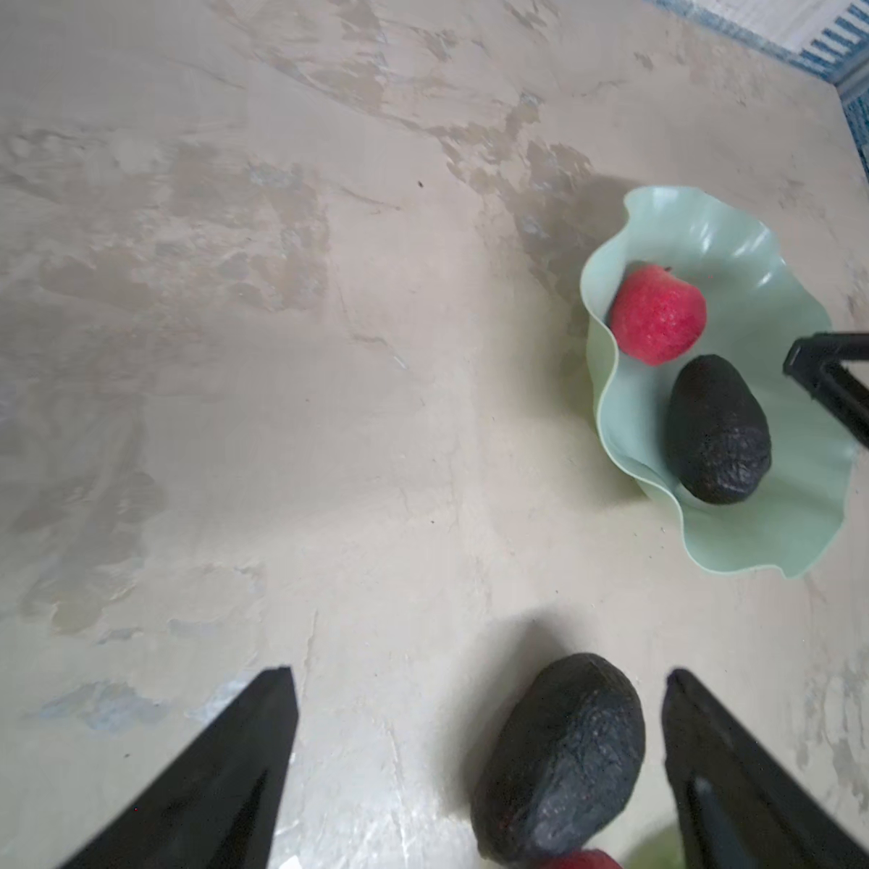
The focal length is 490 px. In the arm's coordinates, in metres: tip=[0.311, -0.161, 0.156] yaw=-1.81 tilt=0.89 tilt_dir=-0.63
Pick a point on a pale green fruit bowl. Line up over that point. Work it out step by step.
Pale green fruit bowl: at (683, 230)
Where the gripper would land: (331, 645)
Gap right in the picture ≈ 0.195 m
Gap up in the picture ≈ 0.233 m
Picture right, in the arm's axes = (cos(yaw), sin(yaw)) = (cos(-1.81), sin(-1.81)) = (-0.237, -0.972)
Picture up, in the arm's axes = (-sin(yaw), cos(yaw)) = (0.972, -0.237)
Move = gap right × picture right + gap up × picture up = 0.195 × (-0.237, -0.972) + 0.233 × (0.972, -0.237) = (0.180, -0.245) m
Target = tip + move = (0.311, -0.161) + (0.180, -0.245) = (0.491, -0.406) m
Length of the move = √(0.180² + (-0.245)²) = 0.304 m
Lined up before the move (within 0.02 m)? 0.304 ≥ 0.02, so no
